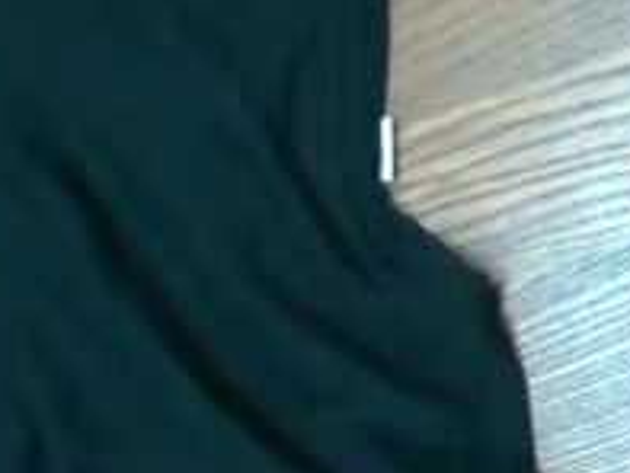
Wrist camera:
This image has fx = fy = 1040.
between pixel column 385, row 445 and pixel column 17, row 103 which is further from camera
The more distant is pixel column 17, row 103.
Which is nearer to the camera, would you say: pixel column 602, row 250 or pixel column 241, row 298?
That would be pixel column 602, row 250.
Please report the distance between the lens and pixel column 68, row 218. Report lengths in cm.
I'd say 47.6 cm.
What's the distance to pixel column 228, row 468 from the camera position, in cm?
Close to 43.1 cm.
